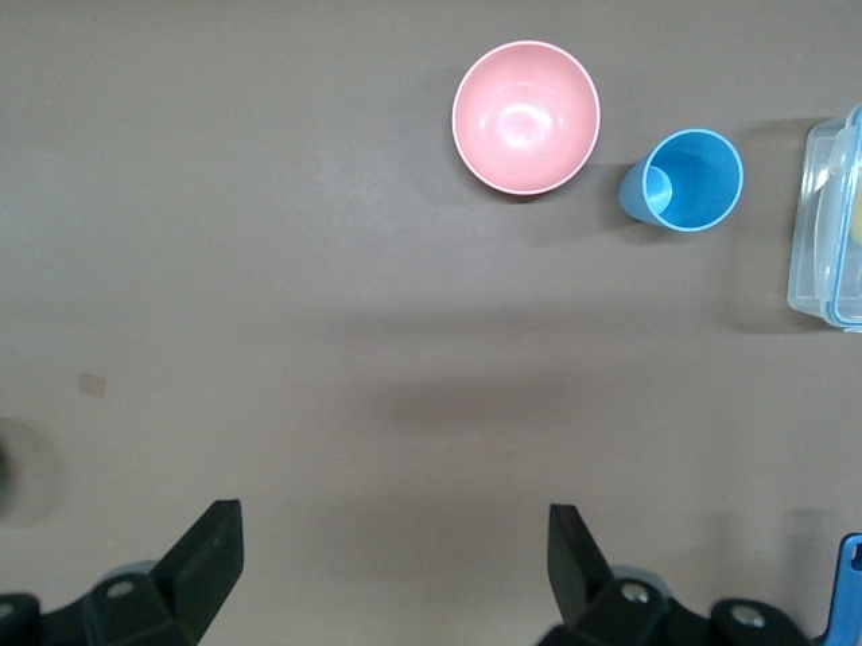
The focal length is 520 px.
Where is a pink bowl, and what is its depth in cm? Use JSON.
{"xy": [525, 111], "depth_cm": 51.0}
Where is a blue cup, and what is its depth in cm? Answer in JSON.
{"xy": [683, 187], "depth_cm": 50.4}
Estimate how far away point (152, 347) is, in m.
0.57
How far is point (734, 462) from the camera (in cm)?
57.7
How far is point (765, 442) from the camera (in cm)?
57.3
